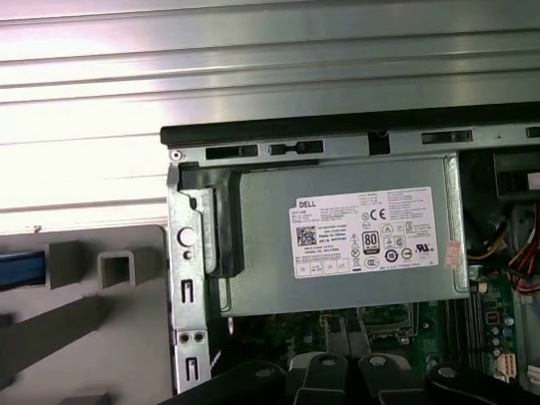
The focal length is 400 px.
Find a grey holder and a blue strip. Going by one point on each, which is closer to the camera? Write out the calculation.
Grey holder: at (131, 340), depth ≈ 35.6 cm
Blue strip: at (19, 269), depth ≈ 29.6 cm
Comparison: 29.6 < 35.6
Closer to the camera: blue strip
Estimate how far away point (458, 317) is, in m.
0.345
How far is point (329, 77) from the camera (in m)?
0.377
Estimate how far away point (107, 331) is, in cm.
35.6
